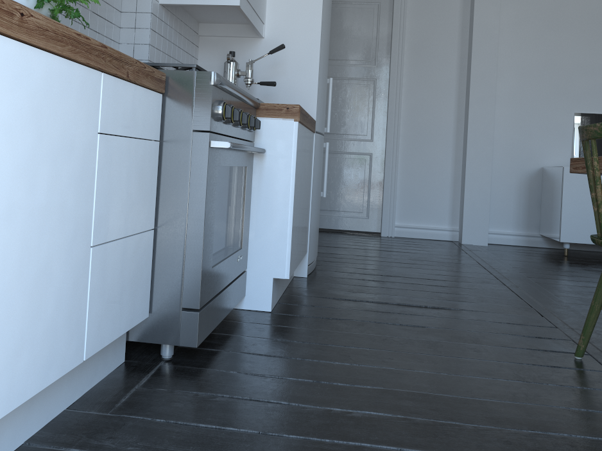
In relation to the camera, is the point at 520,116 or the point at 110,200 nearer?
the point at 110,200

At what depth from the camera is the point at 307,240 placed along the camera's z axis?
10.4ft

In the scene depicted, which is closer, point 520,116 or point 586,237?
point 586,237

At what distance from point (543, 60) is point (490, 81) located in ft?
1.94

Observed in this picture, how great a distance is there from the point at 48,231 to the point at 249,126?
3.72 feet

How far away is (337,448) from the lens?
133 cm

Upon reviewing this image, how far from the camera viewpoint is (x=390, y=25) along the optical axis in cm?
523

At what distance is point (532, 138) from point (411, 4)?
65.9 inches

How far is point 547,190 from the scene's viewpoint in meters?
5.01

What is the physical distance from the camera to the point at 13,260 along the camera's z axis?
1.03m

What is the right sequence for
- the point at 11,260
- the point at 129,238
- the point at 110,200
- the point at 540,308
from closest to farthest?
the point at 11,260
the point at 110,200
the point at 129,238
the point at 540,308

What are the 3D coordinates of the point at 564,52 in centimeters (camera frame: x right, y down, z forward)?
(240, -158, 504)

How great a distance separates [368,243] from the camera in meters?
4.79

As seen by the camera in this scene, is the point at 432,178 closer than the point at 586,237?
No

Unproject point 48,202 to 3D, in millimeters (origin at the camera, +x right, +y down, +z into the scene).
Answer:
(-501, -46, 1116)

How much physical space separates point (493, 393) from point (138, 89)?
1323 mm

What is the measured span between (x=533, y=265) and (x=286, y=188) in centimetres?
252

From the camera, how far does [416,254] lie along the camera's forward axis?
4.34 m

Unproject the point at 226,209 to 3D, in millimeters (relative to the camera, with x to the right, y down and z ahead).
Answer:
(-262, -57, 1986)

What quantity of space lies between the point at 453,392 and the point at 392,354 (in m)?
0.32

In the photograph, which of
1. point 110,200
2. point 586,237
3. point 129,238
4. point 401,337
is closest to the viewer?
point 110,200

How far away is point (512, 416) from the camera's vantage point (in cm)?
156

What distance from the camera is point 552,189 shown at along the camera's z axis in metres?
4.89
